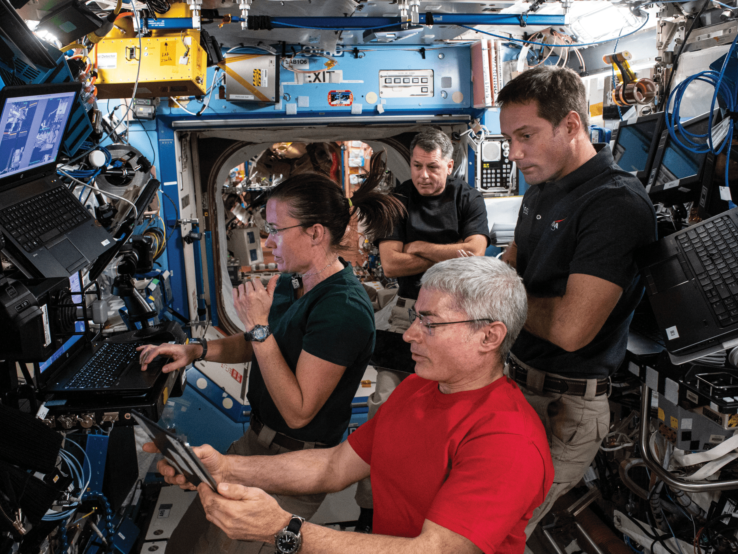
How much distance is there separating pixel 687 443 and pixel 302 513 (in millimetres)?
1370

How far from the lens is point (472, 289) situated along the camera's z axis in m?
1.42

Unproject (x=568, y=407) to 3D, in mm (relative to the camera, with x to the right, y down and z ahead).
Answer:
(671, 439, 1775)

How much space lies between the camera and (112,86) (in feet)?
10.0

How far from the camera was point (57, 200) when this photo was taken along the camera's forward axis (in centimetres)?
223

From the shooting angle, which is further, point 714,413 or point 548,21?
point 548,21

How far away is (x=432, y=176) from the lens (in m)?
3.02

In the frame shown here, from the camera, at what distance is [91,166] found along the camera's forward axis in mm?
2718

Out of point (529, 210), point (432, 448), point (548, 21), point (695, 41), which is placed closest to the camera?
point (432, 448)

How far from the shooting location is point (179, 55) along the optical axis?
3054mm

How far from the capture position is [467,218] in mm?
3126

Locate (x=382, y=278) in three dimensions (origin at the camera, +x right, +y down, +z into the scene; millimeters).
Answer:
(168, 20, 6471)

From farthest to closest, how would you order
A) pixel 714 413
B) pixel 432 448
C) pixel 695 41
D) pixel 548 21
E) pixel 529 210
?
pixel 548 21 → pixel 695 41 → pixel 529 210 → pixel 714 413 → pixel 432 448

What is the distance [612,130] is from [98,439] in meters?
3.37

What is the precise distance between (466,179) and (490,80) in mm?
772

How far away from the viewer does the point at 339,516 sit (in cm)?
316

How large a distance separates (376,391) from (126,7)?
262cm

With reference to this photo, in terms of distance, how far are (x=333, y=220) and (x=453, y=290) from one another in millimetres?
665

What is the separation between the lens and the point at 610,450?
2532 mm

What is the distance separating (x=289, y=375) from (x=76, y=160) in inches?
68.0

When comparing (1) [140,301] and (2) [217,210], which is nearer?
(1) [140,301]

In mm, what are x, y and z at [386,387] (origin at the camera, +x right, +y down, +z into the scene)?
(104, 647, 3100)

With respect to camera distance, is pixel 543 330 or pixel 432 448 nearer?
pixel 432 448
